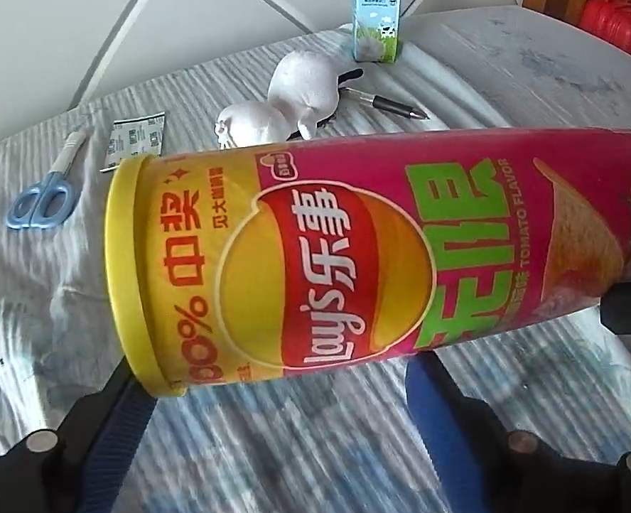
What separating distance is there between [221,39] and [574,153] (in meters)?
0.594

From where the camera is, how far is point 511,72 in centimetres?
48.1

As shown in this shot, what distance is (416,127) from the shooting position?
393mm

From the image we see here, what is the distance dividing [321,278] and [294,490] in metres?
0.168

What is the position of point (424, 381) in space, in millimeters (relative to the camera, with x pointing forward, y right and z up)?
(103, 27, -31)

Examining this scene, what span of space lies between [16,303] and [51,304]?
3.1 centimetres

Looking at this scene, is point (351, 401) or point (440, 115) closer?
point (351, 401)

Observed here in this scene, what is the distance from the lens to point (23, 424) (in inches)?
8.27

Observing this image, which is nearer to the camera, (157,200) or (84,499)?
(84,499)

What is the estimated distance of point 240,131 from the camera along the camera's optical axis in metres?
0.312

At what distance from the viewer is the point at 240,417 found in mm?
228

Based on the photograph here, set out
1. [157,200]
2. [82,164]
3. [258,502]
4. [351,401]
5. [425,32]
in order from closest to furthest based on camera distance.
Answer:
[157,200]
[258,502]
[351,401]
[82,164]
[425,32]

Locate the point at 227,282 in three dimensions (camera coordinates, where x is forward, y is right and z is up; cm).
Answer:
(8.2, -1.7, -0.5)

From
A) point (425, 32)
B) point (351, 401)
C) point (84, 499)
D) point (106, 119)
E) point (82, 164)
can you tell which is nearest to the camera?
point (84, 499)

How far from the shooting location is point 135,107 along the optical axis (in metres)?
0.413

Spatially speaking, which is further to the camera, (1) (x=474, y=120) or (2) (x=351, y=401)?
(1) (x=474, y=120)

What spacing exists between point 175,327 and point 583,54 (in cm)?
73.9

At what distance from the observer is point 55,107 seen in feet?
1.648

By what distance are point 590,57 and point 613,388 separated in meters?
0.565

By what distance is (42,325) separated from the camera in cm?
24.4

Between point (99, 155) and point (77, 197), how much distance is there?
5.4 cm

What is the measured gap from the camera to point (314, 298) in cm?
8.6

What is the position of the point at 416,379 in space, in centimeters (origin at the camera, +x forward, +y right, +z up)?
(11.0, 2.7, -3.2)
